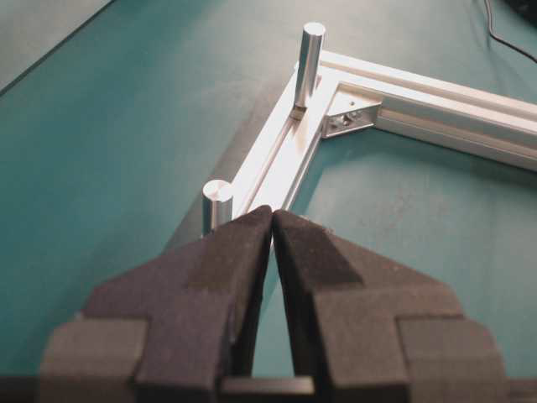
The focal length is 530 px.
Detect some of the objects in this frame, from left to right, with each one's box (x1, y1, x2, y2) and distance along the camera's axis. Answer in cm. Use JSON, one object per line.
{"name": "silver metal cylinder", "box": [202, 180, 232, 235], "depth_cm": 20.6}
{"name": "aluminum extrusion frame", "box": [232, 51, 537, 217], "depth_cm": 36.9}
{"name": "silver metal cylinder", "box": [295, 22, 326, 108], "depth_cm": 30.5}

